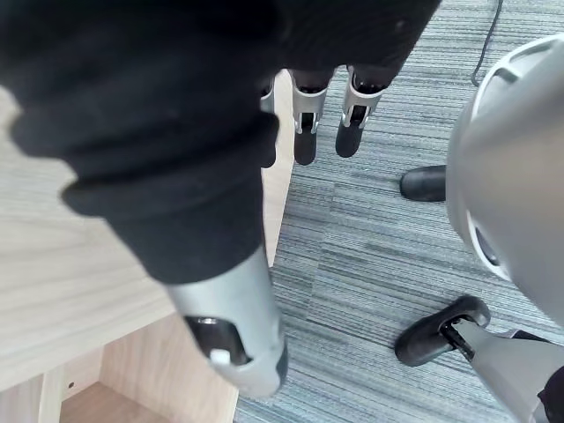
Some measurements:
Let me check the distance from pixel (518, 25) to pixel (380, 308). I need it in cm.
=> 61.7 centimetres
Could you estimate how far pixel (137, 55) is from the camera (cm)?
=> 3.5 centimetres
What is the depth value of pixel (380, 308) (cm)?
=> 56.8 centimetres
Answer this for the image: pixel (58, 405) closer to the camera than pixel (348, 337)? Reply YES or NO.
=> YES
